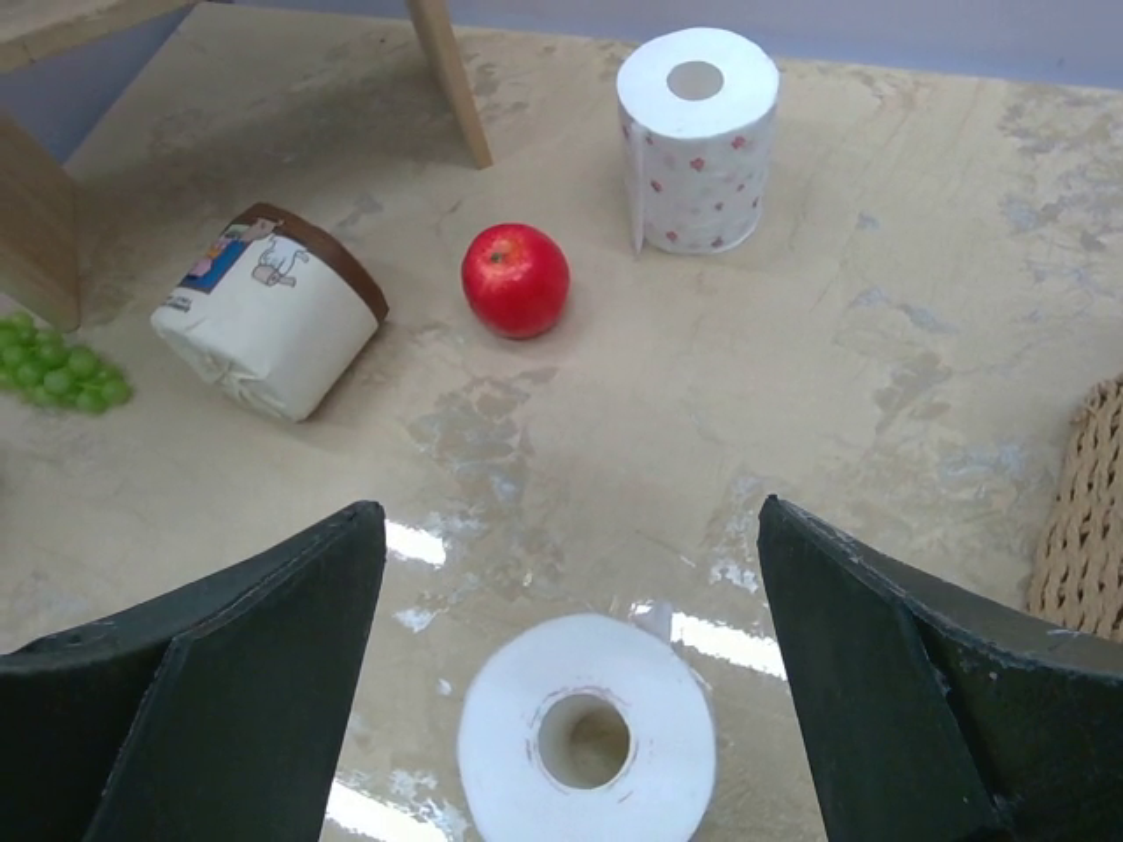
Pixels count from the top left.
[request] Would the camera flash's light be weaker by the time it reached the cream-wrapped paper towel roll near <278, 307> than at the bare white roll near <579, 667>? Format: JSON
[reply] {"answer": "yes"}
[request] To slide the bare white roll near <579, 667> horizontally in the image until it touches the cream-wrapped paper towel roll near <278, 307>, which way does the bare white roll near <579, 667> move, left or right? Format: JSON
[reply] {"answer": "left"}
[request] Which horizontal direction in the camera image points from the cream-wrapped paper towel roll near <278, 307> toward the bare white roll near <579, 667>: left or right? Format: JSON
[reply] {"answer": "right"}
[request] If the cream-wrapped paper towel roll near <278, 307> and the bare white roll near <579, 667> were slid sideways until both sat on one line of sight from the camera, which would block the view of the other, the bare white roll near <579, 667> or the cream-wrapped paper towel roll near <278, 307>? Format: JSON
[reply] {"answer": "the bare white roll"}
